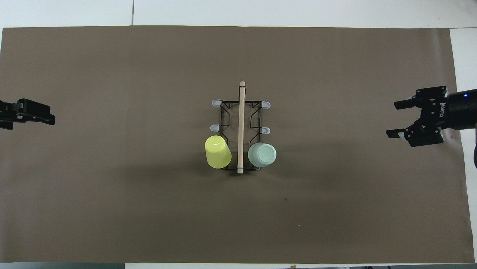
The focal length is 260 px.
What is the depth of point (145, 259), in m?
0.81
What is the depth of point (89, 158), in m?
0.84
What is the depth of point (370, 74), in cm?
88.2
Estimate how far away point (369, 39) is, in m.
0.89
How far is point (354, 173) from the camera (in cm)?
84.3
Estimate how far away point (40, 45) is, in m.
0.90
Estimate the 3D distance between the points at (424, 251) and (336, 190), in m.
0.33
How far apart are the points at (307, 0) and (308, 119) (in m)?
0.43
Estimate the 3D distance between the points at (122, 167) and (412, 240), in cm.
96.4
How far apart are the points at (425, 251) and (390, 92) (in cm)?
52.4
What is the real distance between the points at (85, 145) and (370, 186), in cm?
95.1
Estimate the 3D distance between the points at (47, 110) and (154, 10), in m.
0.58
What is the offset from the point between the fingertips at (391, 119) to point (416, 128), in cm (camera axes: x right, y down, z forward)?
1.2, 2.3, -7.0
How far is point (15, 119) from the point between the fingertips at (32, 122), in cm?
8.3
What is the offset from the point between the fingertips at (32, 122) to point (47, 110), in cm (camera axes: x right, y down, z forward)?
7.1, -2.2, -5.0
